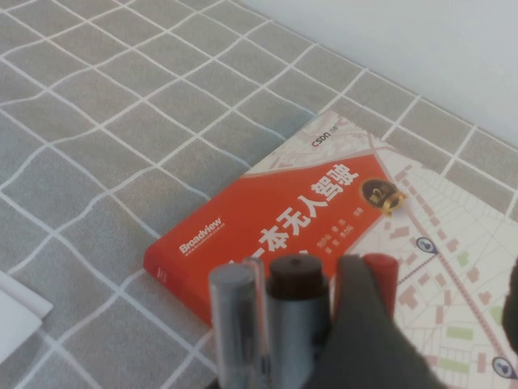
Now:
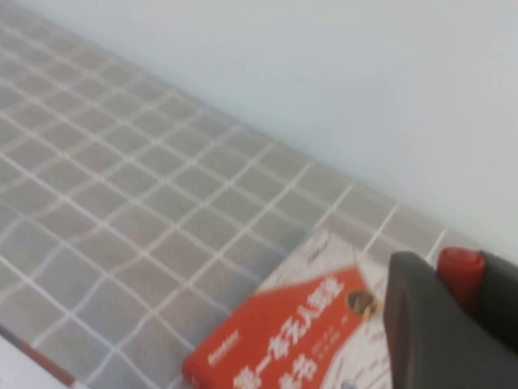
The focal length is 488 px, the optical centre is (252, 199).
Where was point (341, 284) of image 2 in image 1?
[355, 173]
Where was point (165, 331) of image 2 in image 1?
[124, 217]
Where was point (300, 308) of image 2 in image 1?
[302, 197]
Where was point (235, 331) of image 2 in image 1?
[217, 219]
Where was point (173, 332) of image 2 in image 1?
[135, 218]
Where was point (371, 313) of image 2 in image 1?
[393, 206]
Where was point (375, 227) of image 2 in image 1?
[395, 115]
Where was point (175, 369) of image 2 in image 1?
[135, 262]
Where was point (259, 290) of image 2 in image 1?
[249, 174]
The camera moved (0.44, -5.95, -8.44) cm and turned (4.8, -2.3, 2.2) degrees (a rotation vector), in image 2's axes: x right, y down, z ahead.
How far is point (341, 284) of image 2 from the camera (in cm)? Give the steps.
Same point in image 1: (355, 173)
Lens distortion: small
With the camera's turn undone = (355, 173) rotated by (-4.8, 2.3, -2.2) degrees = (375, 210)
Shift in y = 210 − 284 = -74 px
Pixels from centre = 210 − 199 = 11 px
Depth = (focal length × move down − pixels from centre × move ahead) / shift = (488 × (-5.95) − 11 × (-8.44)) / (-74) = (-2903.6 − (-92.84)) / (-74) = -2810.76 / (-74) = 38.0 cm
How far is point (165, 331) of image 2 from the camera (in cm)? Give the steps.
Same point in image 1: (124, 217)
Lens distortion: small
With the camera's turn undone = (124, 217) rotated by (-4.8, 2.3, -2.2) degrees = (145, 262)
Shift in y = 262 − 331 = -69 px
Pixels from centre = 262 − 199 = 63 px
Depth = (focal length × move down − pixels from centre × move ahead) / shift = (488 × (-5.95) − 63 × (-8.44)) / (-69) = (-2903.6 − (-531.72)) / (-69) = -2371.88 / (-69) = 34.4 cm
